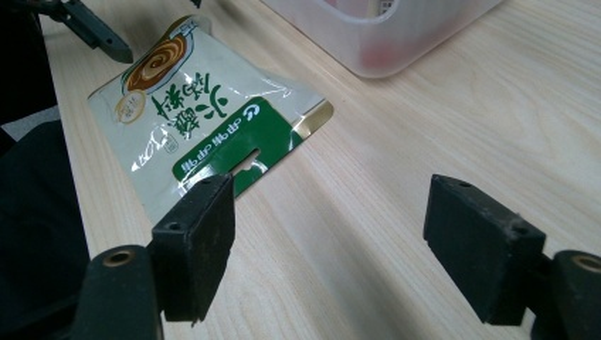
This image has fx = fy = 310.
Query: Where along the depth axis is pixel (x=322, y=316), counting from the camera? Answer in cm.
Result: 13.8 centimeters, roughly.
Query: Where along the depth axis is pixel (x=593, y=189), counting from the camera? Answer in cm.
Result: 13.9 centimeters, roughly.
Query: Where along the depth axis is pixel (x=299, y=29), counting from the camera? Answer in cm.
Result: 23.5 centimeters, roughly.
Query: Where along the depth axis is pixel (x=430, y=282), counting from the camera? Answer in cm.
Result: 13.4 centimeters, roughly.
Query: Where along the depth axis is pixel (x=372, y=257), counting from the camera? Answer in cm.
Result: 14.5 centimeters, roughly.
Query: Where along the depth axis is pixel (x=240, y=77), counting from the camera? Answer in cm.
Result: 21.9 centimeters, roughly.
